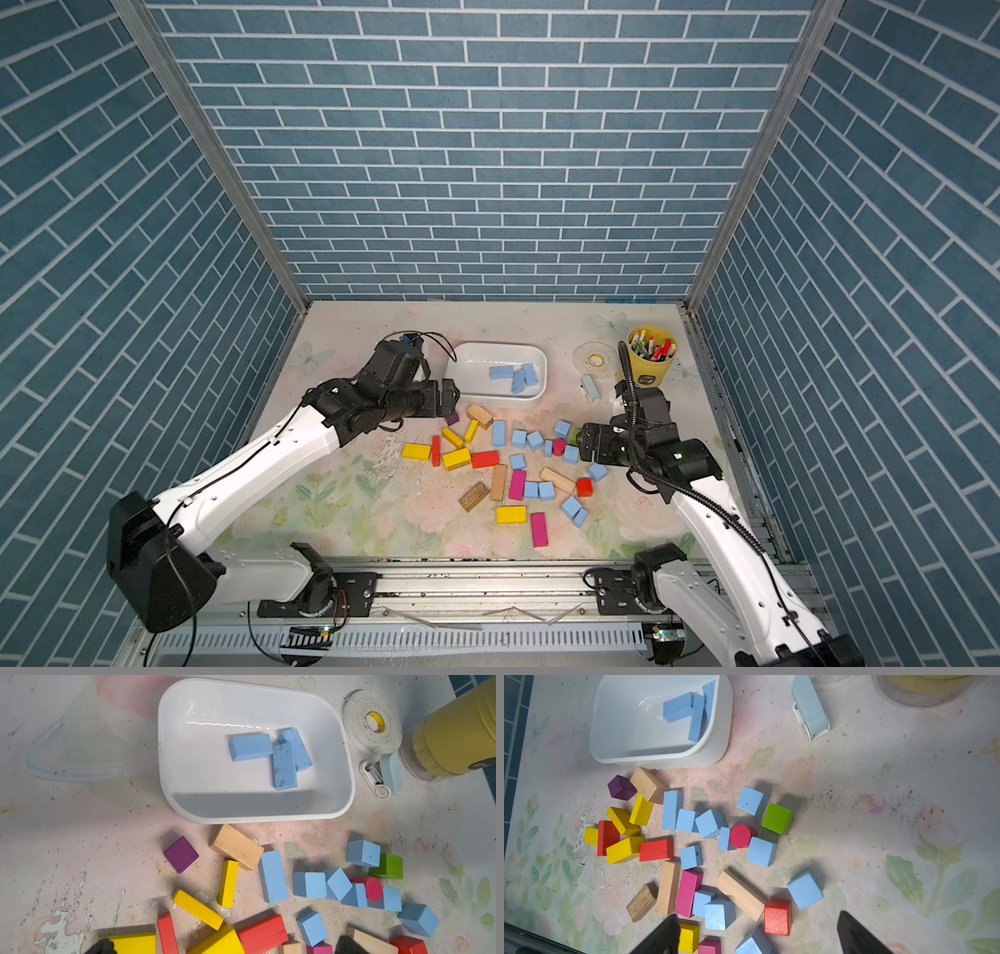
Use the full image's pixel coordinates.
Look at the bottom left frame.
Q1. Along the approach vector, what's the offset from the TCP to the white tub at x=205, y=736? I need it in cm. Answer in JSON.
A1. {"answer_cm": 27.3}

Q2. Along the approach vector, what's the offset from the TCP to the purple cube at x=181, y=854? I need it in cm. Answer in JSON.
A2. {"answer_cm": 14.5}

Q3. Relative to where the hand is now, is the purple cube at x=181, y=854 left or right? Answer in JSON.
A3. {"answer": "left"}

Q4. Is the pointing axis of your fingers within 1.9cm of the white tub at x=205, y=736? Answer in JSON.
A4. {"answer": false}

